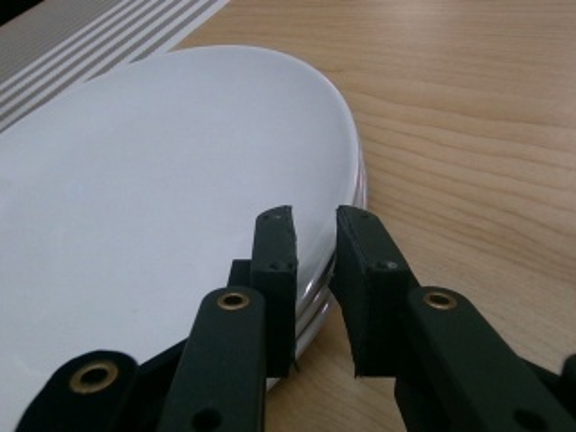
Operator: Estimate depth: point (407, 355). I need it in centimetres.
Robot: 7.1 centimetres
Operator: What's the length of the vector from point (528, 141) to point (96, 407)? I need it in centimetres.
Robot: 17.0 centimetres
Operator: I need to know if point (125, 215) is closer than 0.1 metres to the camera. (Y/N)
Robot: N
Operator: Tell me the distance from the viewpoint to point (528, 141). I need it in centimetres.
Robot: 15.7 centimetres
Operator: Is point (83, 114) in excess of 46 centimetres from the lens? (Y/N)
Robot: N
